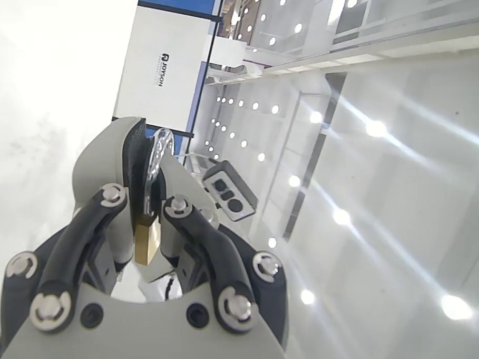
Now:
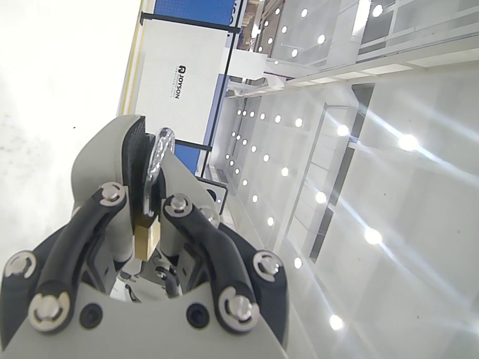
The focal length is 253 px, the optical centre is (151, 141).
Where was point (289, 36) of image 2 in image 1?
[267, 24]
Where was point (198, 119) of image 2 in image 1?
[181, 107]
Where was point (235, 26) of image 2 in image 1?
[217, 15]
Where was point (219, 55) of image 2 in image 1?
[201, 43]
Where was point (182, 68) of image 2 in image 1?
[165, 56]
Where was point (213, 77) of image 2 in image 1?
[196, 65]
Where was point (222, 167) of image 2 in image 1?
[202, 153]
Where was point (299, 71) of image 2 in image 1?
[277, 60]
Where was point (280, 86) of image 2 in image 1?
[258, 74]
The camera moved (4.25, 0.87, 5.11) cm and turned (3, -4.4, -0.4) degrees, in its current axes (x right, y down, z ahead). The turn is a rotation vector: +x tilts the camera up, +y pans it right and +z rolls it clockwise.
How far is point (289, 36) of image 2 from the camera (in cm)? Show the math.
Same point in image 1: (267, 24)
Lens distortion: small
Without the rotation = (267, 24) rotated by (-3, 4.4, 0.4) degrees = (289, 36)
Parallax in x = 289 - 289 = 0 px, too small to triangulate
Depth by eye ≈ 701.0 cm
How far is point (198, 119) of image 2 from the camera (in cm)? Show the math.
Same point in image 1: (181, 107)
Lens distortion: small
Without the rotation = (181, 107) rotated by (-3, 4.4, 0.4) degrees = (201, 120)
Parallax in x = 201 - 198 = 3 px, too small to triangulate
Depth by eye ≈ 311.9 cm
